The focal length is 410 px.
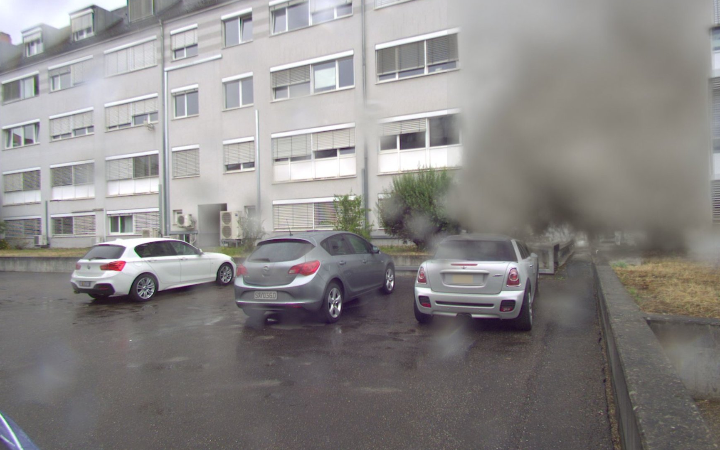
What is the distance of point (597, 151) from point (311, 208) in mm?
11150

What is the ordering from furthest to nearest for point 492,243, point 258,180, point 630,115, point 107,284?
1. point 258,180
2. point 630,115
3. point 107,284
4. point 492,243

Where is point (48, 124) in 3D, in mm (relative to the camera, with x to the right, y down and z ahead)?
(-19904, -6280, 25491)

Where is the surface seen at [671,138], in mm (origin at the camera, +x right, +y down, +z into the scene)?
(9892, -2687, 13740)

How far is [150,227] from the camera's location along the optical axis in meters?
22.3

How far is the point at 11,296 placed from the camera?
10.9 metres

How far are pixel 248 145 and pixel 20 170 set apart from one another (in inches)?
735

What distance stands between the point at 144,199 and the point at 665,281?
23109 mm

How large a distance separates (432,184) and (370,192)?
5.79 metres

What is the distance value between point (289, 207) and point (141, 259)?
32.8 ft

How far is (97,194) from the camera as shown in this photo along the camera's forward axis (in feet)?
77.8

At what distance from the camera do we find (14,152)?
88.1 feet

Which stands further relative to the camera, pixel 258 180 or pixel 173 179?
pixel 173 179

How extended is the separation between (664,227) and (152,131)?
23.2 meters

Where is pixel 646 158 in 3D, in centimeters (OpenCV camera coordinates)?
(926, -209, 1395)

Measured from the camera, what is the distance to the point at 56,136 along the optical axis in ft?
83.2

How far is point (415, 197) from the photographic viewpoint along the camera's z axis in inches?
467

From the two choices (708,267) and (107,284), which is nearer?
(708,267)

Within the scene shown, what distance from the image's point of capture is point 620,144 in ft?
46.7

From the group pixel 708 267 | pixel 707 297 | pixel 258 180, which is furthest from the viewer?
pixel 258 180

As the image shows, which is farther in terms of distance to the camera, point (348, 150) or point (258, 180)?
point (348, 150)

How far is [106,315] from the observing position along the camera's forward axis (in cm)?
2325

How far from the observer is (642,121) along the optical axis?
14.0 m
